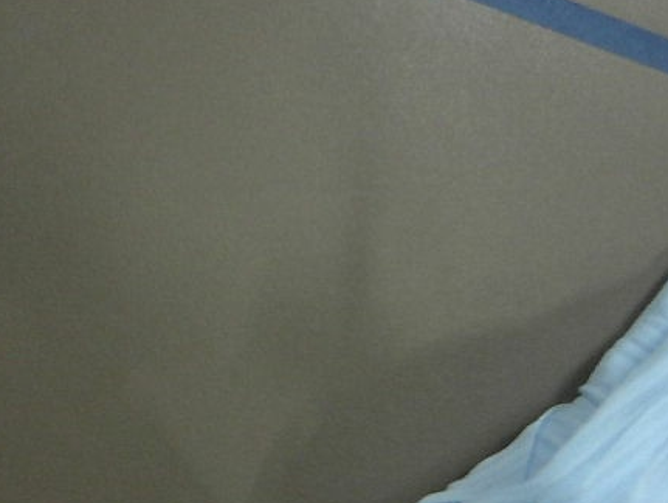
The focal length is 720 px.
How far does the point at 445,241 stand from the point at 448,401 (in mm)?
37

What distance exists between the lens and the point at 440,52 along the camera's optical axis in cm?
17.6

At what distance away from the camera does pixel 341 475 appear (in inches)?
6.35

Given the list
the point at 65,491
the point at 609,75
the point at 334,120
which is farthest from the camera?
the point at 609,75

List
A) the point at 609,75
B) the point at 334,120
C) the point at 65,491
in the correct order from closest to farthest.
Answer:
1. the point at 65,491
2. the point at 334,120
3. the point at 609,75

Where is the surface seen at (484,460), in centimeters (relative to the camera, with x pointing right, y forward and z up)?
(3.5, 16.8, -4.8)

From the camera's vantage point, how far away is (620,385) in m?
0.170

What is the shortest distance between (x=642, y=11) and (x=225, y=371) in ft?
0.475

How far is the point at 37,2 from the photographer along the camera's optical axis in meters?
0.152

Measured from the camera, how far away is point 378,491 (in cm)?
16.3

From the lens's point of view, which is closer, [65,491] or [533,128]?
[65,491]

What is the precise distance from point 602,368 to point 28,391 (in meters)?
0.129

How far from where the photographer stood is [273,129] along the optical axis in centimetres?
16.4

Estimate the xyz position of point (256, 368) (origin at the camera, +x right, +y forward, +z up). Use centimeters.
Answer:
(-1.7, 15.9, -2.6)

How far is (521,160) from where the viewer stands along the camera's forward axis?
0.180 meters

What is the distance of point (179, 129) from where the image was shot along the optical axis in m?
0.158

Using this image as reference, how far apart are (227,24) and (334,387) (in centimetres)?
8.6

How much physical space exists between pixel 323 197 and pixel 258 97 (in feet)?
0.090

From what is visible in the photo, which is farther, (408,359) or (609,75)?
(609,75)

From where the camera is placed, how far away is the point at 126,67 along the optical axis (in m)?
0.156

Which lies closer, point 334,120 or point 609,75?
point 334,120

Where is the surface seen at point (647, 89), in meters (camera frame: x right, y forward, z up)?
(0.083, 0.191, 0.043)

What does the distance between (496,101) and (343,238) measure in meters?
0.053
